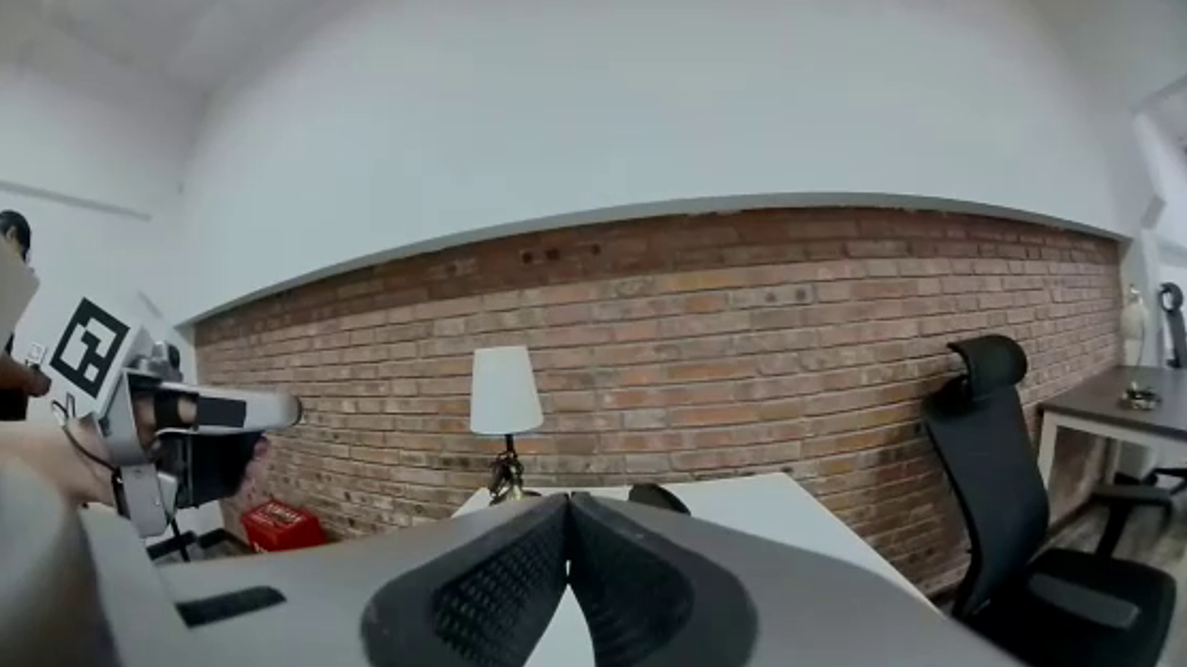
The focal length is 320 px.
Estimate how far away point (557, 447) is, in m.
0.861
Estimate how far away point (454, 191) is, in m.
0.786
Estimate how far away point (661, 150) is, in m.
0.687
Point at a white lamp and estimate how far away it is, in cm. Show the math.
Position in the image: (505, 407)
Edge pixels: (471, 424), (540, 424)
Size in pixels = 540 - 471 = 69 px
Physical size ≈ 14.0 cm
Distance = focal length * physical size / size in pixels = 320 * 14.0 / 69 = 64.9 cm
